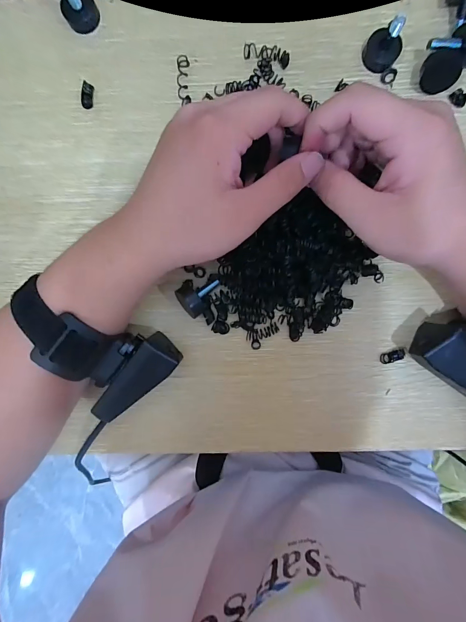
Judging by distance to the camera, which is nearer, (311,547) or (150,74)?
(311,547)

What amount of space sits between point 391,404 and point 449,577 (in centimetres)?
10.6

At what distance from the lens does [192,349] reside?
25.1 centimetres

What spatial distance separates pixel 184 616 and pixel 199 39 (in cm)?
38.1

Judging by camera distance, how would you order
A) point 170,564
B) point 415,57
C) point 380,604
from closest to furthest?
1. point 380,604
2. point 170,564
3. point 415,57

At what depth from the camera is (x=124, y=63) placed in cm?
24.0

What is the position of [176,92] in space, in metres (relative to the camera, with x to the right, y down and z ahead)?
(-0.042, -0.164, 0.238)

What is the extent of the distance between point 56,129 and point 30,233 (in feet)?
0.270

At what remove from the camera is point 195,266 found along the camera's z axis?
24.8 centimetres

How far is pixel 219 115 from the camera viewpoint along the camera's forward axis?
0.530 feet

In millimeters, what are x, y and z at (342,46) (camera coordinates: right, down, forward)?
(82, -198, 236)

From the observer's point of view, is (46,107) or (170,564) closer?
(170,564)

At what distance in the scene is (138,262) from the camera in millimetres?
185

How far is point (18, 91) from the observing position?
0.791ft

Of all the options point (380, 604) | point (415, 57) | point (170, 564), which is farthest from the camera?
point (415, 57)

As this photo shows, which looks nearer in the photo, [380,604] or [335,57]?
[380,604]

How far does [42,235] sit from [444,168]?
273 millimetres

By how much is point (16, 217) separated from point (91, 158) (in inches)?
2.96

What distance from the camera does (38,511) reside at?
1040 mm

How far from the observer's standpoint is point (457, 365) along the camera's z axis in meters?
0.214

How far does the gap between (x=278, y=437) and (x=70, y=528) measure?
1.165m

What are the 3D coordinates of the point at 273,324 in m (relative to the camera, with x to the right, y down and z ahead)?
(0.032, 0.011, 0.248)

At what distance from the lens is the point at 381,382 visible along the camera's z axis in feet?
0.829
